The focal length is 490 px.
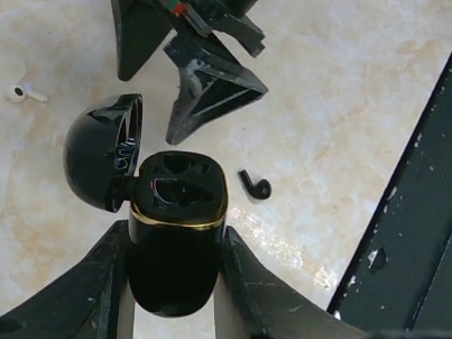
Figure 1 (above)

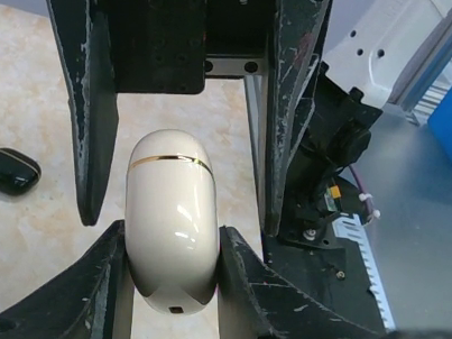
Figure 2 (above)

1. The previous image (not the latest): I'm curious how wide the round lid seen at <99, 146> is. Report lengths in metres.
0.018 meters
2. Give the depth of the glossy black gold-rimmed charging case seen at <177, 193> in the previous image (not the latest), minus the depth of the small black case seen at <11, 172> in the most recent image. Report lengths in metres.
-0.347 meters
